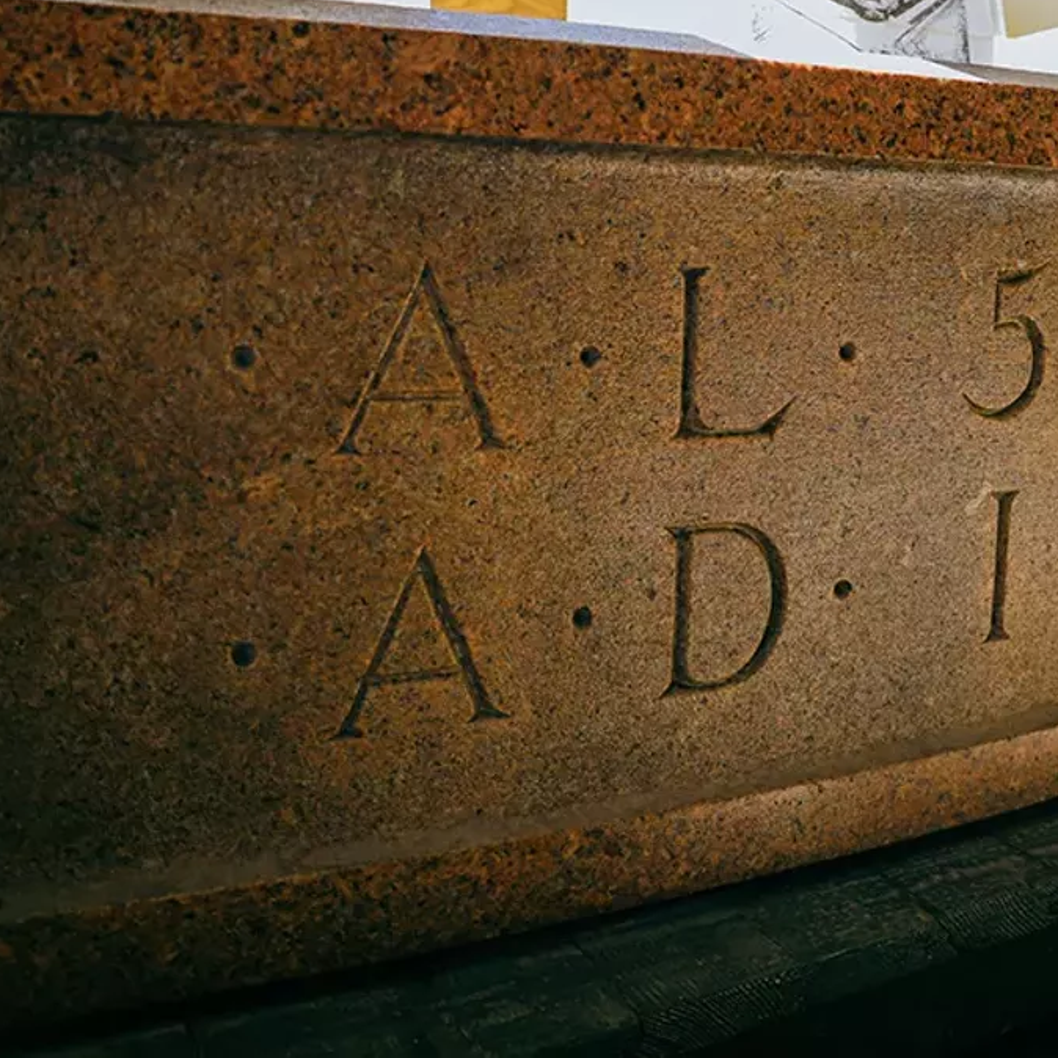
longest side of the engraved letter d located at (x=685, y=601) (cm): 9.0
gripper opening for the engraved letter d located at (x=685, y=601) (cm): 6.0
Euclidean distance the engraved letter a located at (x=427, y=672) to the recessed inscription panel located at (x=581, y=476) (cm): 12.4
distance camera to the recessed inscription panel located at (x=581, y=476) (cm): 82.8
the engraved letter a located at (x=427, y=672) width across (cm): 9.9
the engraved letter d located at (x=685, y=601) z-depth (cm): 86.9
camera depth of the engraved letter a located at (x=427, y=672) (cm): 80.2
